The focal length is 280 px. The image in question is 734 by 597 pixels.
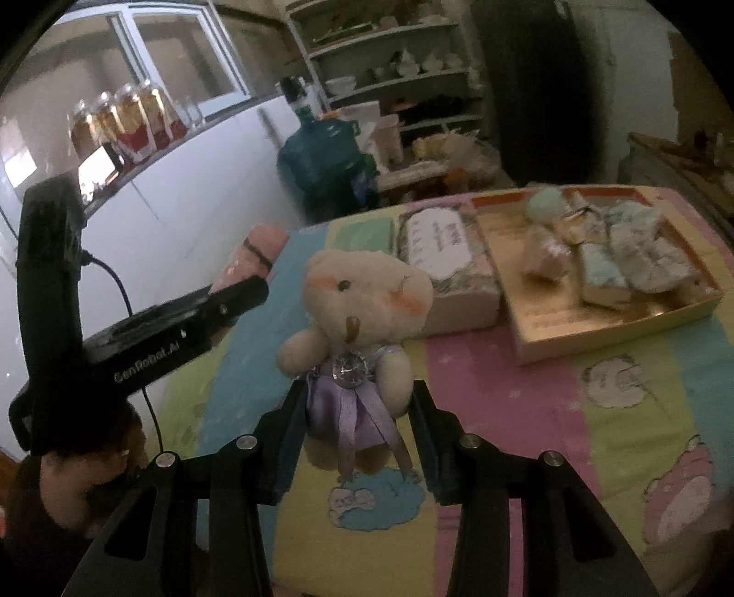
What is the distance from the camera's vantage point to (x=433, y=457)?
0.074m

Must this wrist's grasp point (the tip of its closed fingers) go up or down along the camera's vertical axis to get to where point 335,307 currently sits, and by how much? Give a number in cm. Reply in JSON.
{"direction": "up", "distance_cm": 3.9}

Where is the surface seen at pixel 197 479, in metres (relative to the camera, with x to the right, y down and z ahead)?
(-0.048, 0.048, 0.062)

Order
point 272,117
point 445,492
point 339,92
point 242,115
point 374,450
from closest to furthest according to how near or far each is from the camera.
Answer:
point 445,492 < point 374,450 < point 242,115 < point 272,117 < point 339,92

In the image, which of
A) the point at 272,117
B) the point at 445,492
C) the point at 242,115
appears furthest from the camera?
the point at 272,117

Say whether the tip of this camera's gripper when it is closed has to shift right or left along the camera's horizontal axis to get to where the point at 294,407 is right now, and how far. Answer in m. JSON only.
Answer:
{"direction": "left", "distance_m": 0.025}

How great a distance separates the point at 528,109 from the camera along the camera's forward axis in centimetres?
114.2

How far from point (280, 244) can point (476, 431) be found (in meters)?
0.195

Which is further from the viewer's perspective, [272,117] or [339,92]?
[339,92]

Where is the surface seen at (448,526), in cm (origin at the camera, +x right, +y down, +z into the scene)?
(6.0, 14.7, 14.9)

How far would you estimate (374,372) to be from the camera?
0.367 feet

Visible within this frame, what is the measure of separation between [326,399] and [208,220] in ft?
1.829

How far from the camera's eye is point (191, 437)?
0.880 feet

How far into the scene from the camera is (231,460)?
65 millimetres

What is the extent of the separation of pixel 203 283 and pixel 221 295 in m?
0.410

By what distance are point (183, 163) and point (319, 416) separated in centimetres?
59.3

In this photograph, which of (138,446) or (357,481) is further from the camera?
(357,481)

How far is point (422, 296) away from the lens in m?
0.114

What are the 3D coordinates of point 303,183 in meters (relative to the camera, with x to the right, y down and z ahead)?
(-0.202, -0.456, 0.906)

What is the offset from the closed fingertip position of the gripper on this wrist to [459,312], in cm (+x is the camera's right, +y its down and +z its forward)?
(8.0, -3.8, 9.5)

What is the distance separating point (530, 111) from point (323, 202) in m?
1.431

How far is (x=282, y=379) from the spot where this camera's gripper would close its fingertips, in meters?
0.176

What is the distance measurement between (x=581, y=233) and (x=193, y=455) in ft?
1.630

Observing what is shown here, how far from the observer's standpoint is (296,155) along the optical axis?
0.816 meters

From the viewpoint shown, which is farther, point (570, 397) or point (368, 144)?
point (368, 144)

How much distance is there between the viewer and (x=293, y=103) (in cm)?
71.1

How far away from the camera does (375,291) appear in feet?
0.357
